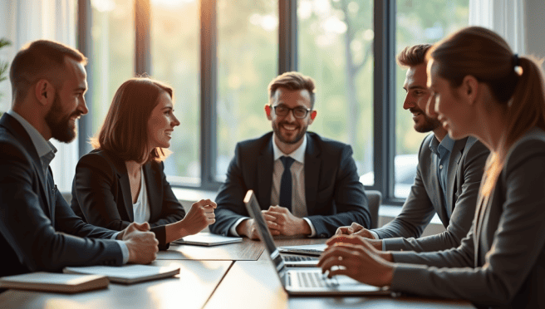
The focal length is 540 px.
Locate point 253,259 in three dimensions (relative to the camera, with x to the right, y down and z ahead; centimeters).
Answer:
(-7, 38, 195)

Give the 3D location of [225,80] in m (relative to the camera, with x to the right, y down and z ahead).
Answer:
(-0.44, -0.69, 5.12)

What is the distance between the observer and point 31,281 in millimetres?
1424

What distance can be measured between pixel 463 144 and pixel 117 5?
4532mm

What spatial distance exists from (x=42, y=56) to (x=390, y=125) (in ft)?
8.85

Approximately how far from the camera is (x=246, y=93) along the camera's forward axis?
507 centimetres

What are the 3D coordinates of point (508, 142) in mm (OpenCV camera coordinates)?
(610, -31, 1410)

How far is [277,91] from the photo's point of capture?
10.4ft

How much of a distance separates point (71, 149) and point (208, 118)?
156 centimetres

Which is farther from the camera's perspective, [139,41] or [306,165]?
[139,41]

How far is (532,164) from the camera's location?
1279mm

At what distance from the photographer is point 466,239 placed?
1.62 meters

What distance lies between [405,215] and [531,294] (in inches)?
48.4

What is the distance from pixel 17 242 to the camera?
1.59 meters

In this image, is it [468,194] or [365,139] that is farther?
[365,139]

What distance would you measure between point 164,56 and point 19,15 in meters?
1.56

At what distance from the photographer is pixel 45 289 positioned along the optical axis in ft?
4.61

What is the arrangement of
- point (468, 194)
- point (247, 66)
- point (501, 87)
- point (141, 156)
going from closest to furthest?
point (501, 87)
point (468, 194)
point (141, 156)
point (247, 66)

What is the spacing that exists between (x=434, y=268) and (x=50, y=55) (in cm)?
150

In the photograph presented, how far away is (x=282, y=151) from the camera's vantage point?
122 inches

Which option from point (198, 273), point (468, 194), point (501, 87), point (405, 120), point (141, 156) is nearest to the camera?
point (501, 87)

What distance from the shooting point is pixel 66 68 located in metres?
1.99

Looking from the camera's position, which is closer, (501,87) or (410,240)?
(501,87)
